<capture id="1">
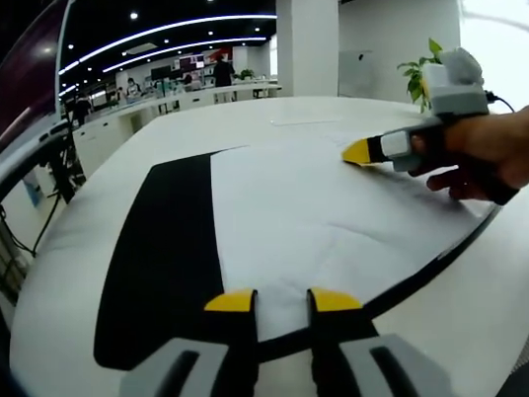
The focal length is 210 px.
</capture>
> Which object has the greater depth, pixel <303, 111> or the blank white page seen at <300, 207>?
pixel <303, 111>
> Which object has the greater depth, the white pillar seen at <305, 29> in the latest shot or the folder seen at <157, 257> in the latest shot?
the white pillar
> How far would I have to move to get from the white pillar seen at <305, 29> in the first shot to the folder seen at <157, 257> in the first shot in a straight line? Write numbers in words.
three thousand forty millimetres
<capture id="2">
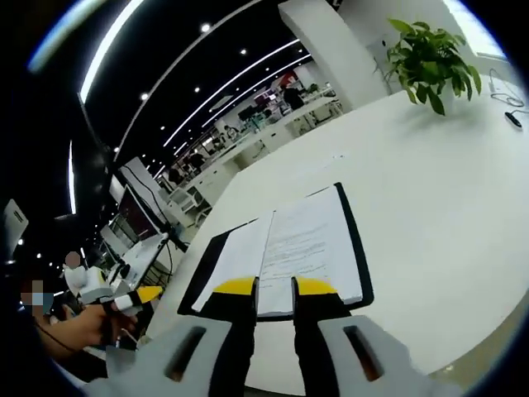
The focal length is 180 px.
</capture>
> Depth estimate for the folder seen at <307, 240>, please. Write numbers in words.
three hundred thirty-one millimetres
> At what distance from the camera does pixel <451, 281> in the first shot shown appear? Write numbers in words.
one hundred one millimetres
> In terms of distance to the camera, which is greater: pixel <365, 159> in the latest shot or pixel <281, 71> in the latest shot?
pixel <281, 71> in the latest shot
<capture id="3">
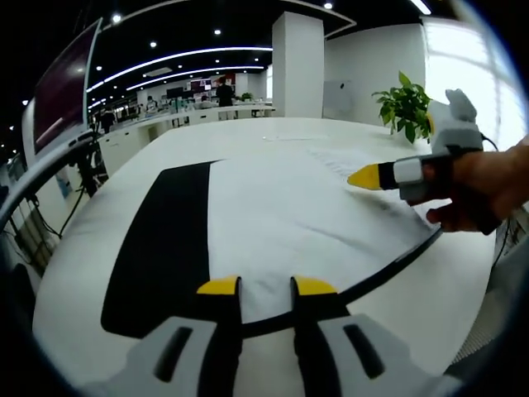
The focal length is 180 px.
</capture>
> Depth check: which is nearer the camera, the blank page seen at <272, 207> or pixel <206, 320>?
pixel <206, 320>
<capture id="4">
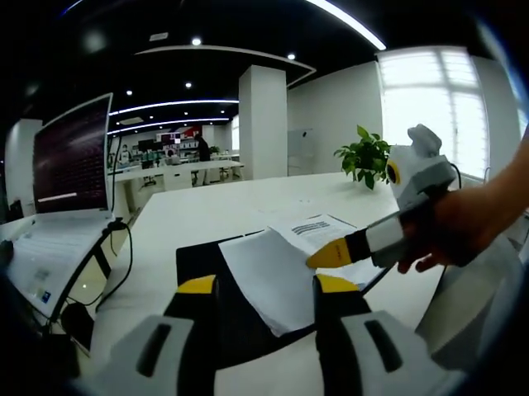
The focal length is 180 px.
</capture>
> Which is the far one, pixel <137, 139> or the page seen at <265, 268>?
pixel <137, 139>
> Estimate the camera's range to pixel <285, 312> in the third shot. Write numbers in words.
ninety-nine millimetres
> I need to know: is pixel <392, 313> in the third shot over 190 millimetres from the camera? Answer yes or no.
no
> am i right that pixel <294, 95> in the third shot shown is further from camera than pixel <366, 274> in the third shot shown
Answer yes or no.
yes
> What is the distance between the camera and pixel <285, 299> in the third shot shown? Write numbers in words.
one hundred seven millimetres
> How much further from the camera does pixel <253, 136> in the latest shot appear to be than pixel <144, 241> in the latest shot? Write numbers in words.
two thousand four hundred twenty-one millimetres
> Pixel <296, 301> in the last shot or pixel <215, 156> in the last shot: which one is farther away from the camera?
pixel <215, 156> in the last shot
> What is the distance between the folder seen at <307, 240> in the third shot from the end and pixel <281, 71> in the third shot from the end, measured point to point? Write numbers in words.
six thousand nine hundred sixty-eight millimetres
